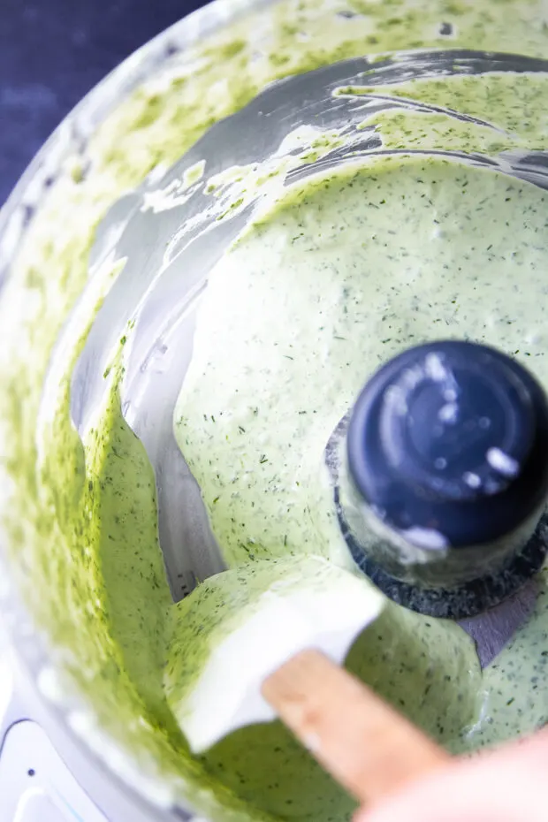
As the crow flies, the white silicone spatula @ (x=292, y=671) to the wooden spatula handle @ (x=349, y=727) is 3.0 centimeters.
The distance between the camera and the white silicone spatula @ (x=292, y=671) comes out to 34.3 centimeters.
